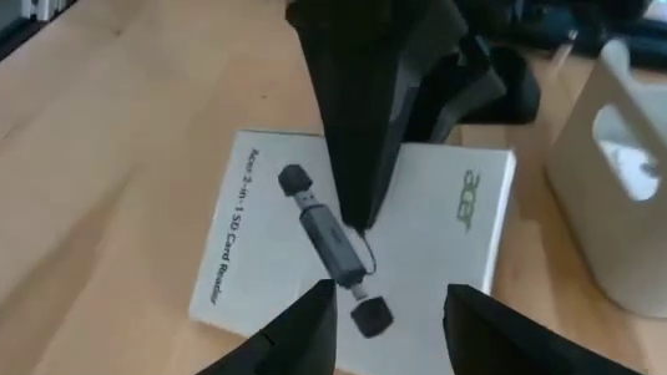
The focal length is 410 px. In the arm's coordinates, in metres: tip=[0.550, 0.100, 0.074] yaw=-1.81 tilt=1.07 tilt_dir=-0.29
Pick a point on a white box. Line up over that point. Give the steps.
White box: at (433, 236)
Going straight down, the gripper lands at: (381, 336)
Offset right in the image ~ 0.014 m
Offset up in the image ~ 0.023 m
Image right, in the arm's axes = (cos(yaw), sin(yaw)) = (cos(-1.81), sin(-1.81)) = (-0.237, -0.972)
Image up, in the arm's axes = (-sin(yaw), cos(yaw)) = (0.972, -0.237)
Move = offset right * image right + offset up * image up = 0.014 * (-0.237, -0.972) + 0.023 * (0.972, -0.237) = (0.019, -0.019) m
New position = tip + move = (0.550, 0.100) + (0.019, -0.019) = (0.569, 0.081) m
Distance to move = sqrt(0.019**2 + (-0.019)**2) = 0.027 m
Already lined up (within 0.02 m)? 0.027 >= 0.02, so no
